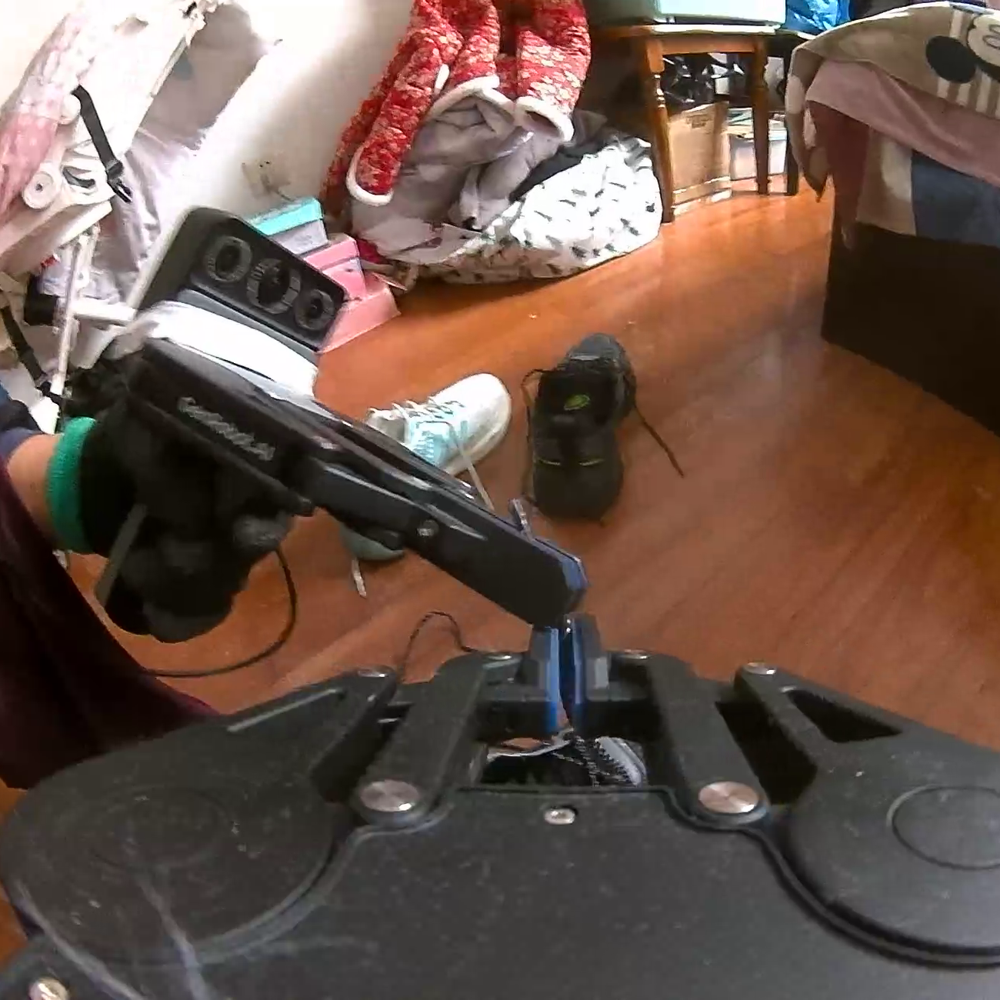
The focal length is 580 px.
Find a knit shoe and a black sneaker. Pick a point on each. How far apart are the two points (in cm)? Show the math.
Knit shoe: pixel (610, 764), depth ≈ 35.0 cm
Black sneaker: pixel (581, 424), depth ≈ 52.4 cm
Difference across the image ≈ 24.4 cm
Depth difference = 52.4 − 35.0 = 17.4 cm
Total distance = √(difference across the image² + depth difference²) = √(24.4² + 17.4²) = 30.0 cm
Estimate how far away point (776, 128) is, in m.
1.14
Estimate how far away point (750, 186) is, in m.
1.23
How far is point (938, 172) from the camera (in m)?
0.46
